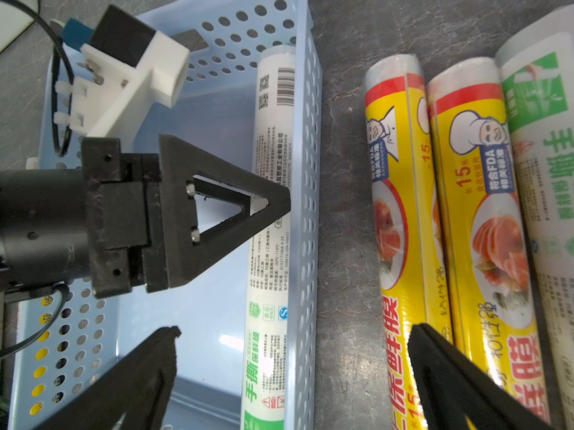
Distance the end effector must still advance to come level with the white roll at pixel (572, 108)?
Something like 0.072 meters.
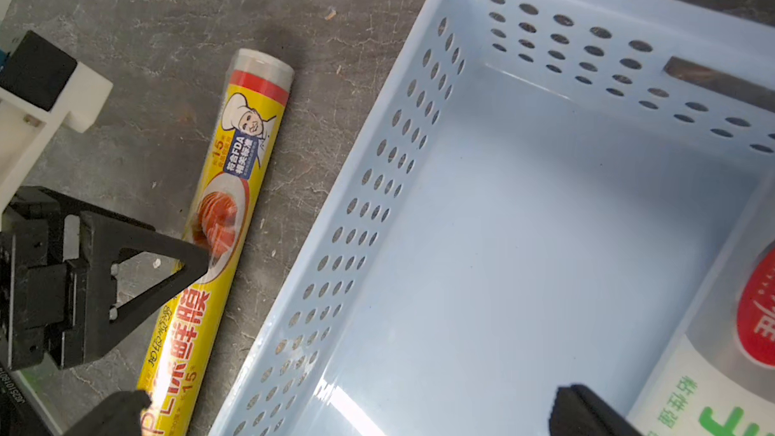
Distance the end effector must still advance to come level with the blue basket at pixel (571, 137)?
Something like 0.158 meters.
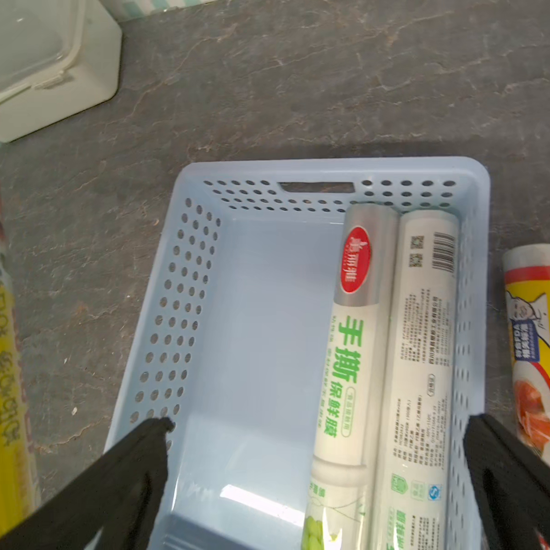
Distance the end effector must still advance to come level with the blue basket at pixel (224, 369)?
Something like 0.173 meters.
